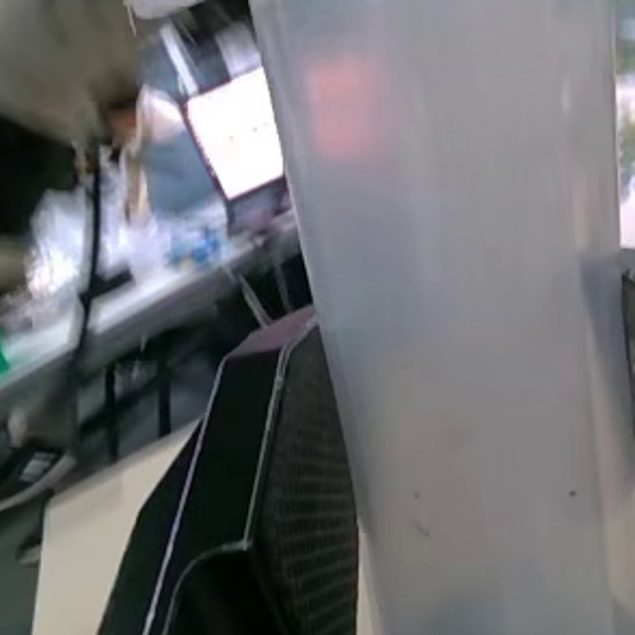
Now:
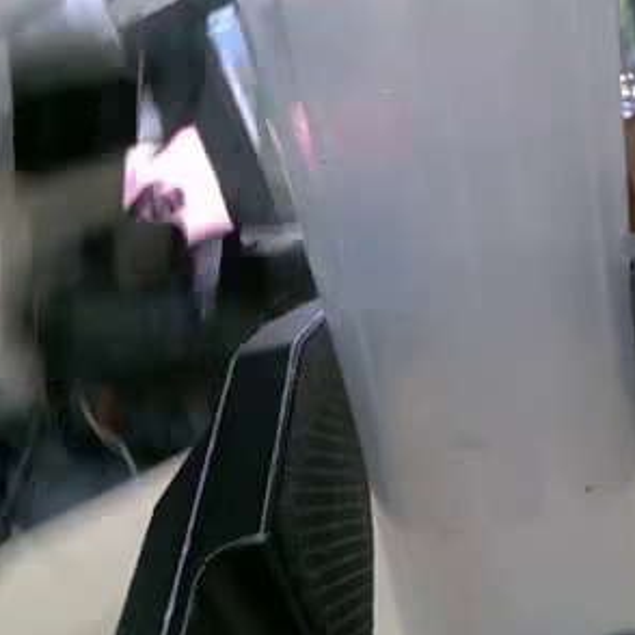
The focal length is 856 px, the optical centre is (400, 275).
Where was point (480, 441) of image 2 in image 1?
moved
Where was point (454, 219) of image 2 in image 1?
moved
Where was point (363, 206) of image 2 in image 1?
moved
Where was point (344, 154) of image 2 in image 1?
moved
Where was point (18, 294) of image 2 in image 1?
hidden
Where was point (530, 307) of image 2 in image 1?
moved
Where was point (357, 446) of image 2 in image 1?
on the gripper
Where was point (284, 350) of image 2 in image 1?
on the gripper
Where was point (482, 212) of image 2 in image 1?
moved
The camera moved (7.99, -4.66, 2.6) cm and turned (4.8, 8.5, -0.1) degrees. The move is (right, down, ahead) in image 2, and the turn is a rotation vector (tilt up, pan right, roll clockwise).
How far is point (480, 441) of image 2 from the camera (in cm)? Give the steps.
Match in image 1: it moved, so can't triangulate
Depth ≈ 8.9 cm
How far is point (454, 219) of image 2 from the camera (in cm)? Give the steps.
Match in image 1: it moved, so can't triangulate
Depth ≈ 8.2 cm
